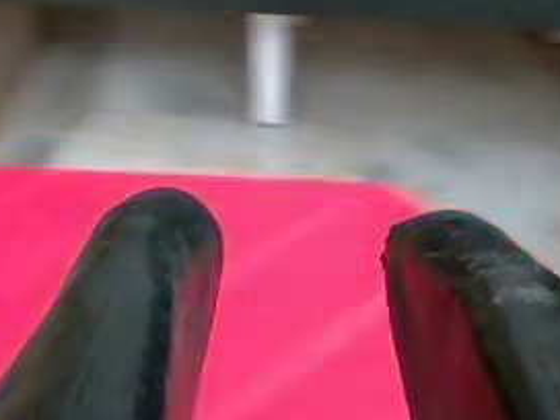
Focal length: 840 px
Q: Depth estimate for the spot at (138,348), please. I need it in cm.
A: 6.4 cm
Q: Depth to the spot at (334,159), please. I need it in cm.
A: 104.6 cm
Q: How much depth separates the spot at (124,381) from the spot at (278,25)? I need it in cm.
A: 91.6 cm
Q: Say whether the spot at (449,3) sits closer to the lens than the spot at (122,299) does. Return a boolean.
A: False
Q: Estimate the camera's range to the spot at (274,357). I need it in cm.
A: 28.8 cm
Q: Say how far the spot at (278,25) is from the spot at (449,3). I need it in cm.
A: 20.8 cm
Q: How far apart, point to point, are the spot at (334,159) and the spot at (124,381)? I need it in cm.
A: 98.9 cm
